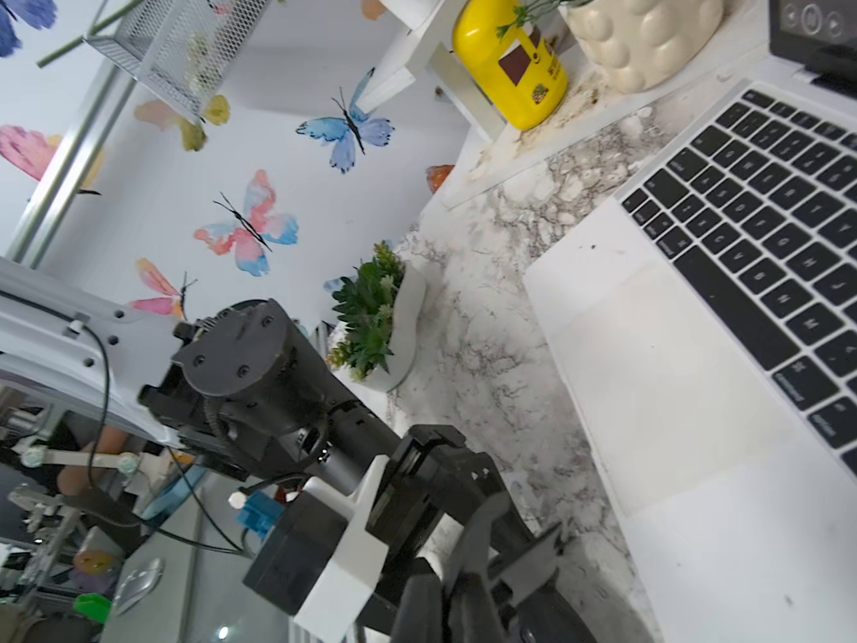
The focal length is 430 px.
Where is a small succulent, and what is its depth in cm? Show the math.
Location: (364, 299)
Opposite edges: (353, 375), (371, 259)
Size in pixels = √((371 - 353)² + (375 - 259)²) = 117 px
Actual size ≈ 13.4 cm
Distance from the camera = focal length · actual size / size in pixels = 430 · 13.4 / 117 = 49.2 cm
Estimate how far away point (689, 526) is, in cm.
19.8
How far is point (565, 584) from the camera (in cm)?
23.8
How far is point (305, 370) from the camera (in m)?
0.219
